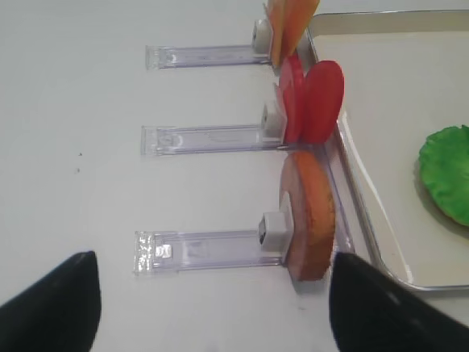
What's the distance from the claw tips to the tomato slice at [325, 78]? Use a full sentence.
The tomato slice at [325, 78] sits 28.4 centimeters from the gripper's fingertips.

